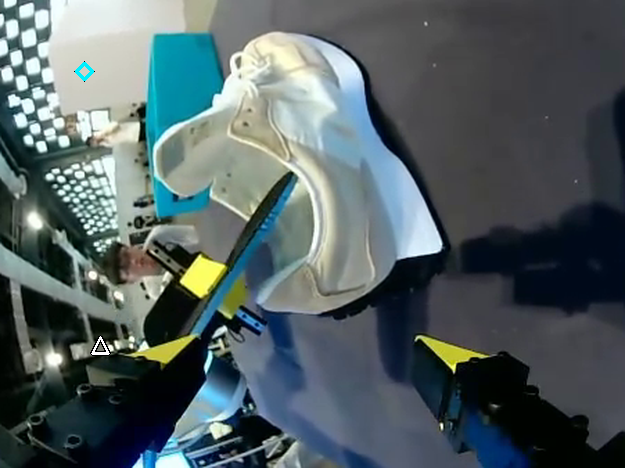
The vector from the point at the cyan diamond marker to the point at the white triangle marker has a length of 238.0 inches.
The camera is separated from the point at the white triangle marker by 208.3 inches.
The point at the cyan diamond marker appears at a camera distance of 135.8 inches.
